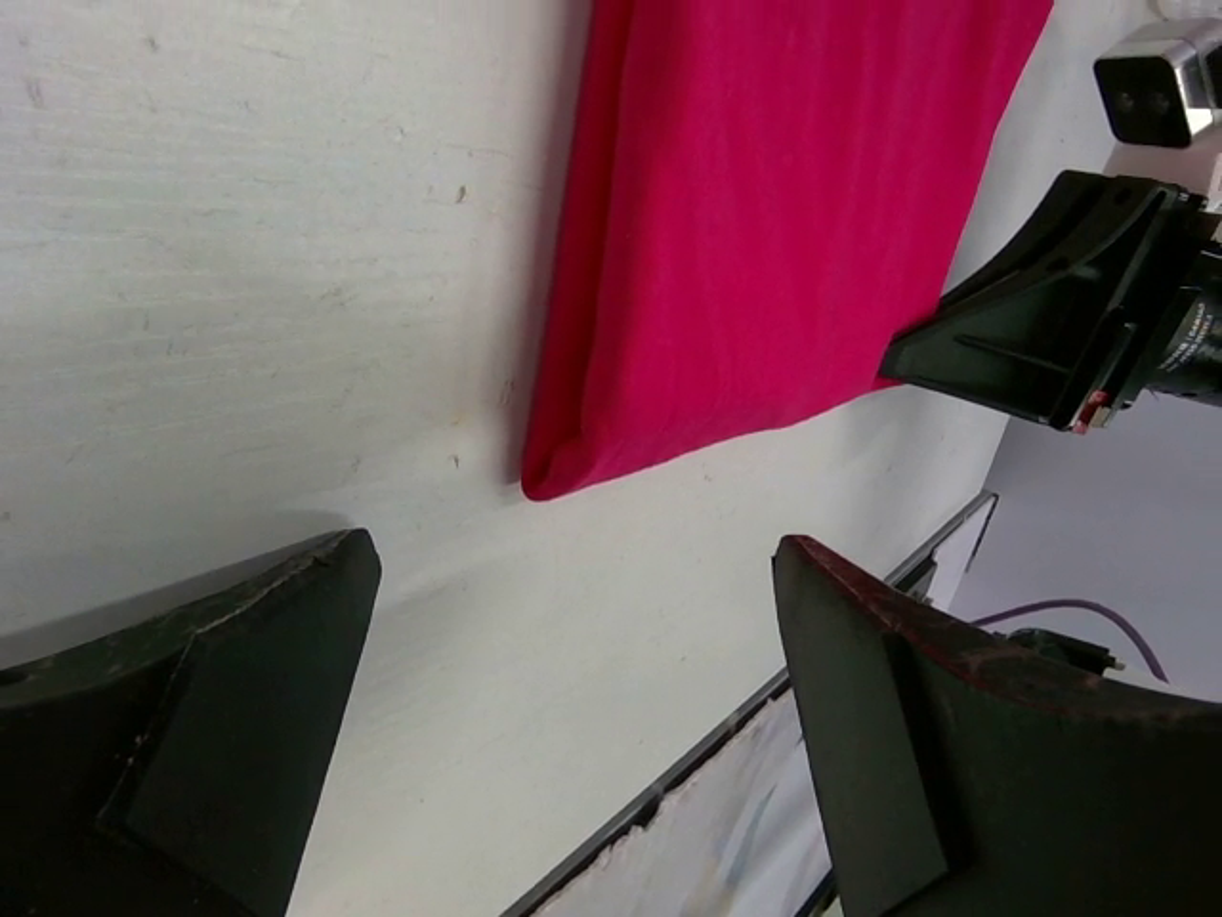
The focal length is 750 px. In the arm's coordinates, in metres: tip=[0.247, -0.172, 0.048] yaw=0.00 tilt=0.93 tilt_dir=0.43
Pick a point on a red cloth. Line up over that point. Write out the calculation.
Red cloth: at (778, 163)
Going straight down, the gripper lands at: (457, 491)
Offset right in the picture ≈ 0.090 m
Offset up in the picture ≈ 0.060 m
Picture right, in the arm's axes = (cos(yaw), sin(yaw)) = (cos(0.00), sin(0.00)) = (1.000, 0.000)
Picture up, in the arm's axes = (-sin(yaw), cos(yaw)) = (0.000, 1.000)
Move = offset right × picture right + offset up × picture up = 0.090 × (1.000, 0.000) + 0.060 × (0.000, 1.000) = (0.090, 0.060) m
Goal = tip + move = (0.247, -0.172) + (0.090, 0.060) = (0.337, -0.112) m
Length of the move = √(0.090² + 0.060²) = 0.108 m
Lined up before moving (within 0.02 m)? 0.108 ≥ 0.02, so no
